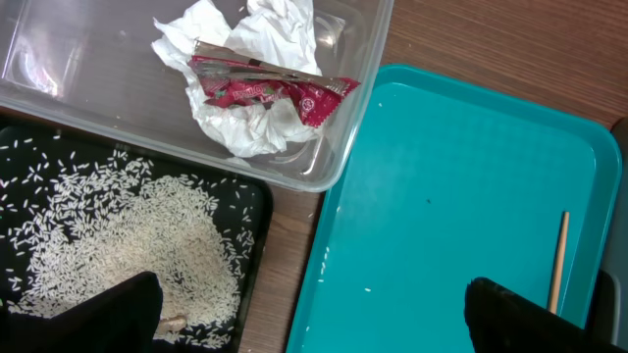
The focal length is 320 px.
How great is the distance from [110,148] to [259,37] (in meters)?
0.174

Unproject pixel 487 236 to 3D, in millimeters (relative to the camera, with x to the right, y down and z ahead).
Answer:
(183, 63, 337)

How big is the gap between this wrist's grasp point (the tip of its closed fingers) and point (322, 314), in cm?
24.8

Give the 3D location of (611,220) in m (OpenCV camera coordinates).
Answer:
(0.320, 0.046, 0.340)

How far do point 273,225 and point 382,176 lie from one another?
0.120 metres

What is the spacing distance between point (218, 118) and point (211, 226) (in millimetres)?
104

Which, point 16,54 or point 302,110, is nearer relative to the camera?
point 302,110

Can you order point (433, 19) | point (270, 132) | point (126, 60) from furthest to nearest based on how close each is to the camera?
point (433, 19) > point (126, 60) > point (270, 132)

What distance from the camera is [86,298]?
0.964 feet

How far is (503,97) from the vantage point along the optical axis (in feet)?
1.074

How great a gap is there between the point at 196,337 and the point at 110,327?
271 millimetres

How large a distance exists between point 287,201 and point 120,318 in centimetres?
24.4

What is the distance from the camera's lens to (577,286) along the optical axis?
1.123 ft

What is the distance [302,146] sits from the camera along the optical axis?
31.1 centimetres

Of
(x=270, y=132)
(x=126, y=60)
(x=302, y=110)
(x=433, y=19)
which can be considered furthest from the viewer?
(x=433, y=19)

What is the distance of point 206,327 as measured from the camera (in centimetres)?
30.6

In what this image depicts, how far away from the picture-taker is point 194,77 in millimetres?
278

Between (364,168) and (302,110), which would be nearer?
(302,110)

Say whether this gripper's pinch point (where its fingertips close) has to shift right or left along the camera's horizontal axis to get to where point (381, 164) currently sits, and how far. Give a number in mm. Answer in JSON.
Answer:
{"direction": "right", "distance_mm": 68}

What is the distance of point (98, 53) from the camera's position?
29.8 cm

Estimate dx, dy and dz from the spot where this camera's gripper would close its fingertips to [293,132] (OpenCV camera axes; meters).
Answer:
(-0.018, -0.073, 0.189)

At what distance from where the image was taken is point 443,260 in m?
0.332

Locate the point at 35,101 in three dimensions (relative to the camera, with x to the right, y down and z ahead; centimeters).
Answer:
(-25.7, -7.0, 29.0)

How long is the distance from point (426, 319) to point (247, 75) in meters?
0.294

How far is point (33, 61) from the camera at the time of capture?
0.955 feet

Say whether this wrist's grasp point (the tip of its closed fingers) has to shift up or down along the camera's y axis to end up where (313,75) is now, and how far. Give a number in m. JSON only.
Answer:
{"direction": "up", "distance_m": 0.101}
